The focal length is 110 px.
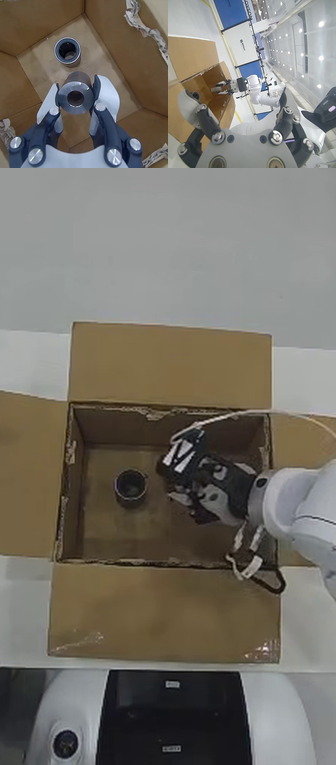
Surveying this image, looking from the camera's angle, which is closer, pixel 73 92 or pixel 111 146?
pixel 111 146

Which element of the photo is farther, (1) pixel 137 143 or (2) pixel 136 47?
(2) pixel 136 47

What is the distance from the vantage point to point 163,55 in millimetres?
120

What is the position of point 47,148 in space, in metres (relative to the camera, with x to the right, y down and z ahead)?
(-0.023, 0.040, 0.062)

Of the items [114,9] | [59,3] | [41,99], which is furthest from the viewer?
[41,99]

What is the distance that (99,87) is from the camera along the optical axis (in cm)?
9.2

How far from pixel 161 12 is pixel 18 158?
0.607 feet

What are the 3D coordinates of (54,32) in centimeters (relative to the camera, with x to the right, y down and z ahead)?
(-7.8, -13.3, 26.6)

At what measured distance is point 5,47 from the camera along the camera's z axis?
214 mm

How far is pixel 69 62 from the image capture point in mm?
199

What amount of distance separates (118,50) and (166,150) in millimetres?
183

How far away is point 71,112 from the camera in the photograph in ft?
0.342

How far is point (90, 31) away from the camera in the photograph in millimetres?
267

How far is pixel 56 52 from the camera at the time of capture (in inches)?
7.88

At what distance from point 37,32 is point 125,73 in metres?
0.229

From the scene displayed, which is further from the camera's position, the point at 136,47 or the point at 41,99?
the point at 41,99

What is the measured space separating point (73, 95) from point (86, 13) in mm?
249

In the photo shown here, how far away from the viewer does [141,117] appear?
0.748 ft

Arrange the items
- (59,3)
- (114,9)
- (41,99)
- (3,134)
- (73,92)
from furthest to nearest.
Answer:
(41,99), (59,3), (114,9), (3,134), (73,92)

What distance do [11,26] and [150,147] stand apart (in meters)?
0.300

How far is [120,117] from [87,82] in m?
0.206

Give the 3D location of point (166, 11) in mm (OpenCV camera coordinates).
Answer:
(91, -79, 109)

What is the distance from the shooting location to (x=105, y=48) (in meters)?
0.267
